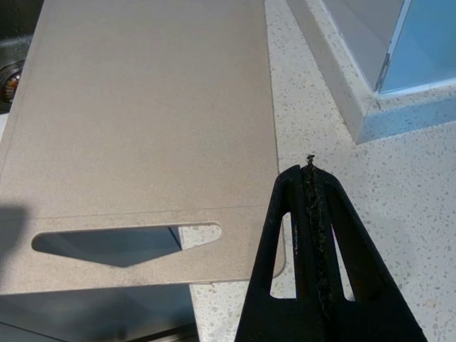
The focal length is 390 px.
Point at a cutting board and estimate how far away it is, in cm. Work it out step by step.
Position in the image: (139, 124)
Opposite edges: (2, 139), (273, 122)
Apparent size = sqrt((273 - 2)**2 + (139 - 122)**2) = 272 px
True size ~ 24.1 cm
Distance from the camera = focal length * true size / apparent size = 390 * 24.1 / 272 = 34.6 cm
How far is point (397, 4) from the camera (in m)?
0.25
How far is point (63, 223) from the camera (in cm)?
31.1
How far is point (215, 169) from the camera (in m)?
0.33
